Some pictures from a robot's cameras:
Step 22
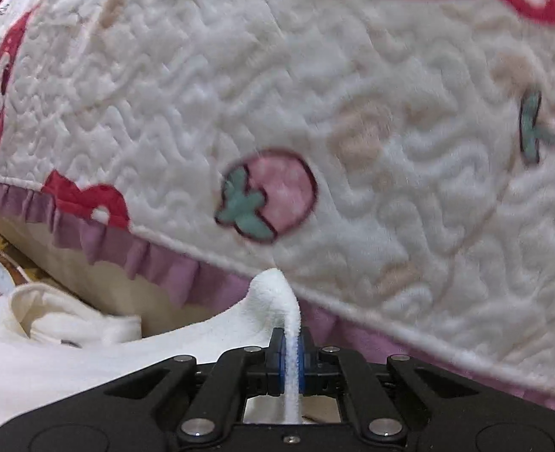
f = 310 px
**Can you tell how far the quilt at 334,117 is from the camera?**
18.2 centimetres

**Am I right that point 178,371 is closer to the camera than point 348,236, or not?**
Yes

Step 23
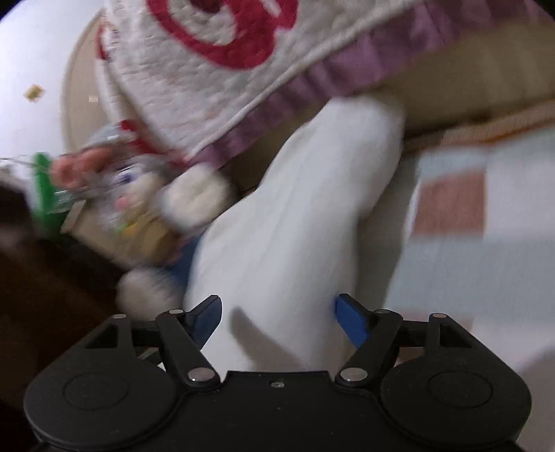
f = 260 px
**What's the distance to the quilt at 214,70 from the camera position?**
29.9 centimetres

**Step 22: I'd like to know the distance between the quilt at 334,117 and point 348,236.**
7.5 centimetres

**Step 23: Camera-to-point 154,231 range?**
41.8 centimetres

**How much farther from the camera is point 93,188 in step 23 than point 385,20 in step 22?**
28.0 centimetres

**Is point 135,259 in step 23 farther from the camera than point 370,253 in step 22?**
Yes

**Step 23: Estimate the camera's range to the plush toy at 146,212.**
43.0 centimetres

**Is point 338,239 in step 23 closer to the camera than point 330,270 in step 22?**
Yes

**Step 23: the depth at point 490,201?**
14.0 centimetres

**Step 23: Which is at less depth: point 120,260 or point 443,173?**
Point 443,173

